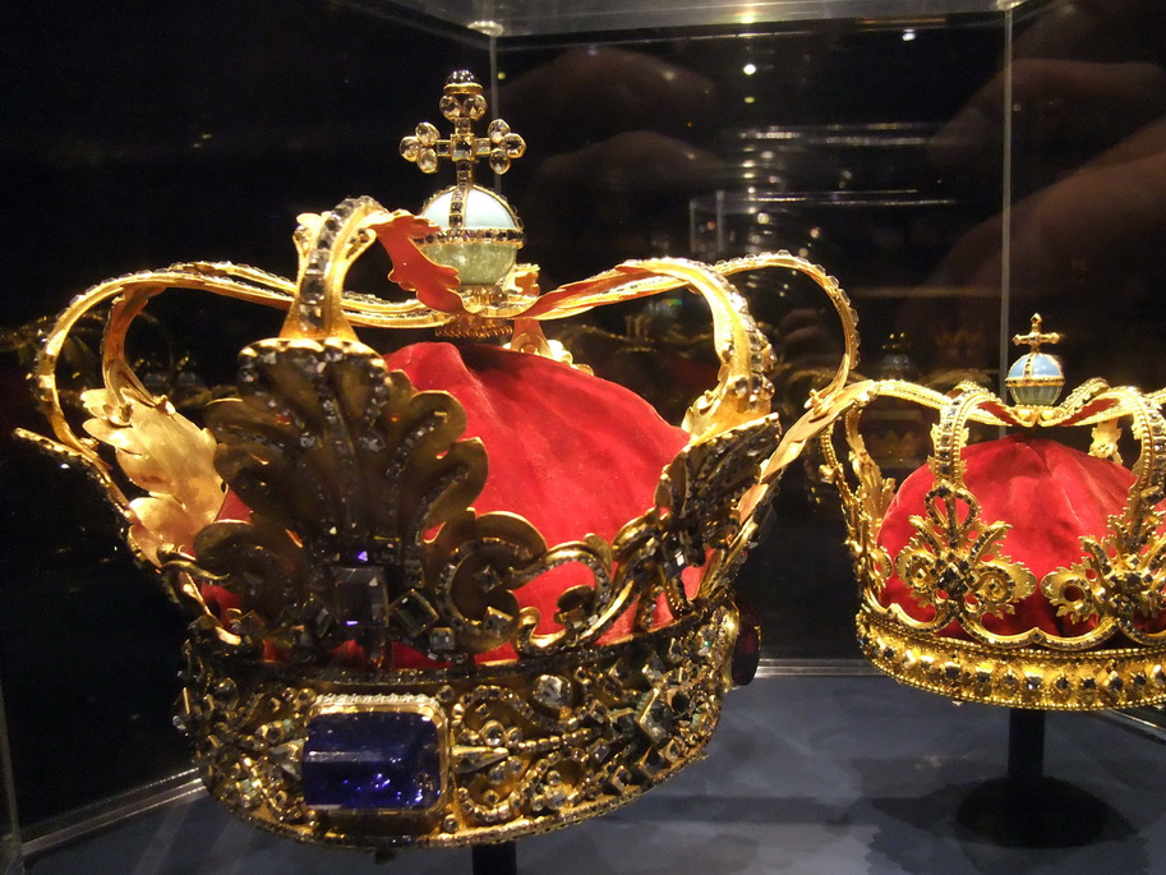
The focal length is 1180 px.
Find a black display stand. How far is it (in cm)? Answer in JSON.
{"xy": [1033, 798], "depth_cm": 59.8}
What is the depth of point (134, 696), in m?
0.614
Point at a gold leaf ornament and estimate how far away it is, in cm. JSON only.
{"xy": [159, 468], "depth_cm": 42.4}
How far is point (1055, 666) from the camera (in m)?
0.532
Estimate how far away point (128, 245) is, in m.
0.580
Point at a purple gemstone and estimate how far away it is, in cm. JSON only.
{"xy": [372, 761], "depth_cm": 34.6}
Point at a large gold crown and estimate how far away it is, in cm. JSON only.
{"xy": [404, 551], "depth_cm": 35.1}
